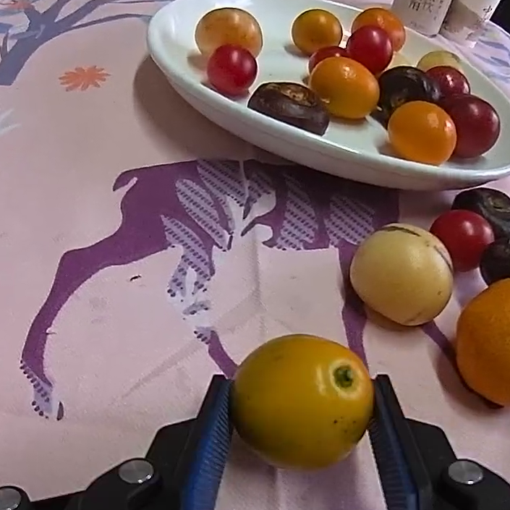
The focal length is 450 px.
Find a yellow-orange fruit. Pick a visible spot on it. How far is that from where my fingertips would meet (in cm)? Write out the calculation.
Where the fingertips would meet: at (298, 395), depth ≈ 13.1 cm
Yellow-orange fruit: at (302, 400), depth ≈ 10.2 cm
Forward = object depth - fingertip depth = 10.2 - 13.1 = -2.9 cm
Right of the fingertips ≈ 0.1 cm
Down from the fingertips ≈ -0.7 cm
Straight-line distance = sqrt(forward^2 + right^2 + down^2) = sqrt((-2.9)^2 + 0.1^2 + (-0.7)^2) = 3.0 cm
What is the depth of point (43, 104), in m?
0.21
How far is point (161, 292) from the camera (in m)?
0.16
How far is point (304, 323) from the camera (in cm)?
16.5
